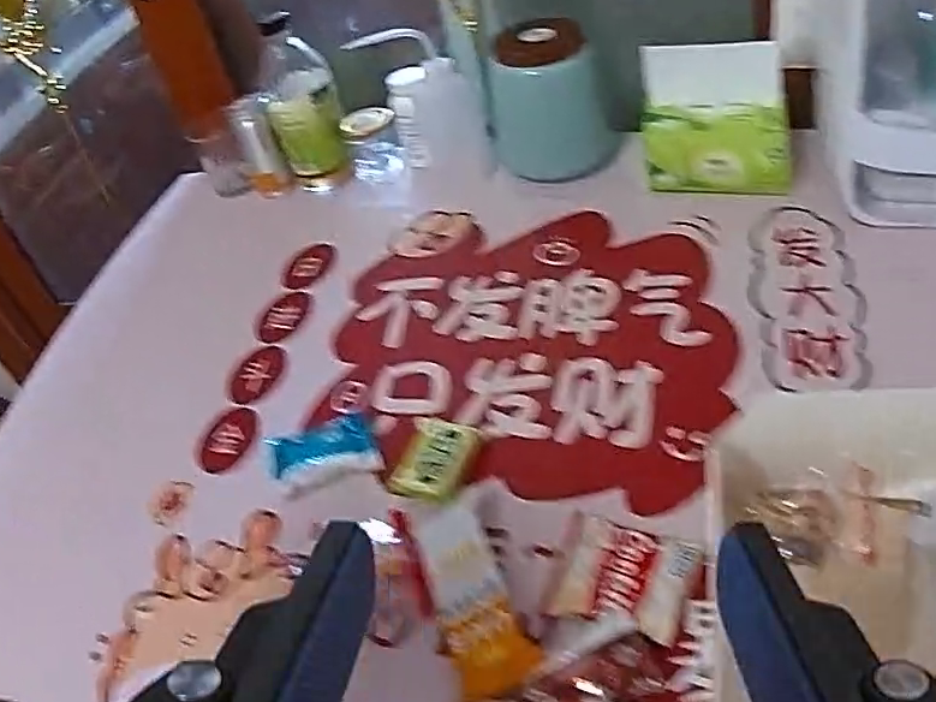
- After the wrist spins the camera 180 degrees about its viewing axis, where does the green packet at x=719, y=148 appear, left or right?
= left
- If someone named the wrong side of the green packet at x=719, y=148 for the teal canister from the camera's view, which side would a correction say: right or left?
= left
